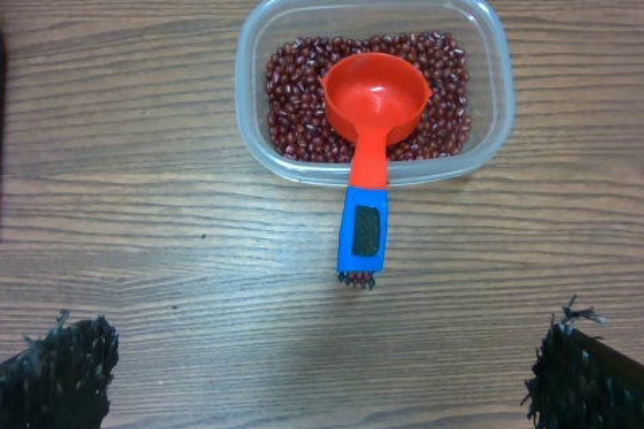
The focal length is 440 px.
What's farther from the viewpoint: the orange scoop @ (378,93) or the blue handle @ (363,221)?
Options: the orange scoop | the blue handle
the orange scoop
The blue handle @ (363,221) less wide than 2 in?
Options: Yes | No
Yes
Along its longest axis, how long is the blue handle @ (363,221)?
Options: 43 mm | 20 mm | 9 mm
43 mm
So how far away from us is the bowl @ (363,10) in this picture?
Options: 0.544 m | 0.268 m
0.268 m
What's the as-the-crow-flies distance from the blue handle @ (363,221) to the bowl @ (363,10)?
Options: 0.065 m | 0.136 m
0.136 m
